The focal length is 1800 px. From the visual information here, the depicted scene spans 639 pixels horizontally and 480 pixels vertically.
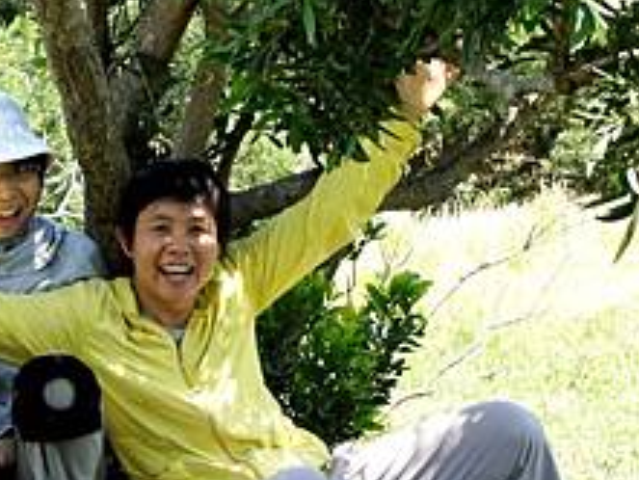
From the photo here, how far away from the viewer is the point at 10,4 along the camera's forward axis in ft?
16.1

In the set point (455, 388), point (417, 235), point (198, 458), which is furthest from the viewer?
point (417, 235)

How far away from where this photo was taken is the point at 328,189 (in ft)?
14.0

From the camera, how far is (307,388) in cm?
495

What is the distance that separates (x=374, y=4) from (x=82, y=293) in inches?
53.5

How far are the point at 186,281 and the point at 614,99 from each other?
1.26m

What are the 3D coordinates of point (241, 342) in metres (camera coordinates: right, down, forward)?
(-0.19, 0.24, 4.28)

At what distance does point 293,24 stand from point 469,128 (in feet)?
6.68

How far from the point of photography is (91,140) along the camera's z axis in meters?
4.23

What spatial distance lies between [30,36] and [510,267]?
14.6ft

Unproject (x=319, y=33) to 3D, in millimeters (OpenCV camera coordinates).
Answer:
(-1, -345, 3047)

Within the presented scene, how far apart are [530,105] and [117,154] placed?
101 centimetres

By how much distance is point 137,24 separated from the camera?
15.8 ft

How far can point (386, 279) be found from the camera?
18.0 ft

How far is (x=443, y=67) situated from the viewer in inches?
158

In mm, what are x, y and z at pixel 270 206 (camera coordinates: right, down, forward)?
(-126, -85, 4629)

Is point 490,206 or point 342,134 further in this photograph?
point 490,206

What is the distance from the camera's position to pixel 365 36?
3.09 meters

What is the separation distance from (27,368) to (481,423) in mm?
1045

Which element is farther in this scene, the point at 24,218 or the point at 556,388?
the point at 556,388

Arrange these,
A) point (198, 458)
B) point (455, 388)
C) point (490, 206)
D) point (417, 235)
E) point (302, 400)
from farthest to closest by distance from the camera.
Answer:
point (490, 206) > point (417, 235) > point (455, 388) > point (302, 400) > point (198, 458)

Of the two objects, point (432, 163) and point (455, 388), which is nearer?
point (432, 163)

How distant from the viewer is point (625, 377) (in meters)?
8.45
